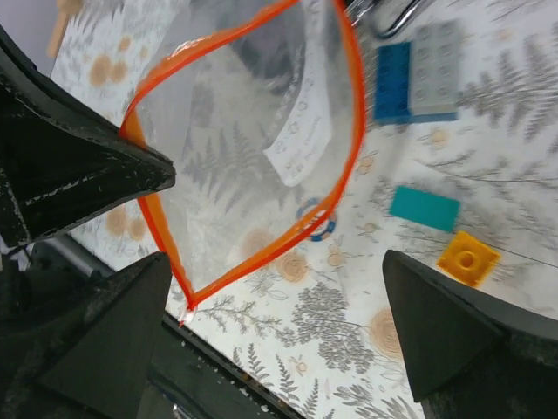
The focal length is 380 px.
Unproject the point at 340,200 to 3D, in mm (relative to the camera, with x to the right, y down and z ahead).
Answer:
(55, -8, 341)

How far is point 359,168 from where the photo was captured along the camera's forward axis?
33.5 cm

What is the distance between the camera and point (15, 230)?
0.162 metres

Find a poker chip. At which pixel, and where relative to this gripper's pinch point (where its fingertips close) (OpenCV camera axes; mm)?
[326, 231], offset (44, 0, 193)

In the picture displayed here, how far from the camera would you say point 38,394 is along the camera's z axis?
0.068 m

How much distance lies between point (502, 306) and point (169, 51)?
475mm

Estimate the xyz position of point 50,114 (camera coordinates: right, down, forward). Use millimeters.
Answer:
(-90, -37, 147)

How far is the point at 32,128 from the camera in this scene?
152mm

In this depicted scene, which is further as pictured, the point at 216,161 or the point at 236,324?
the point at 216,161

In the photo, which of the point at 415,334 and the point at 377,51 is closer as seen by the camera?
the point at 415,334

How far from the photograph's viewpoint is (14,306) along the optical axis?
402 mm

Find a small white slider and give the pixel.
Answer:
[185,308]

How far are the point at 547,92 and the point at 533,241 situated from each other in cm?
11.0

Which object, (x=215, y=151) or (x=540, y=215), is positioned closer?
(x=540, y=215)

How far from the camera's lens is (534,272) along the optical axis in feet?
0.872

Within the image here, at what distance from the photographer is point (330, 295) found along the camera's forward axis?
1.097ft

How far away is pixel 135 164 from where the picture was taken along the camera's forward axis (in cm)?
19.2

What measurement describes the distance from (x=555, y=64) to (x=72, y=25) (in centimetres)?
62.5

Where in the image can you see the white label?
(302, 132)

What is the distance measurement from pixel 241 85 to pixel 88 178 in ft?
0.853
